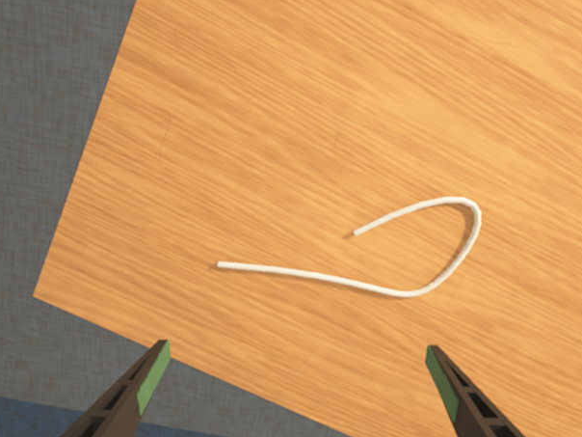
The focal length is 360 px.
(1) From the camera's point of view, which is nearer: pixel (119, 60) or pixel (386, 350)?
Solution: Pixel (119, 60).
(2) the depth at pixel (402, 434)? Roughly is fine. Spell it out.
Solution: Thirty centimetres.
(3) Say the depth of pixel (281, 153). Roughly is fine. Spell it out.
Solution: Twenty-four centimetres.
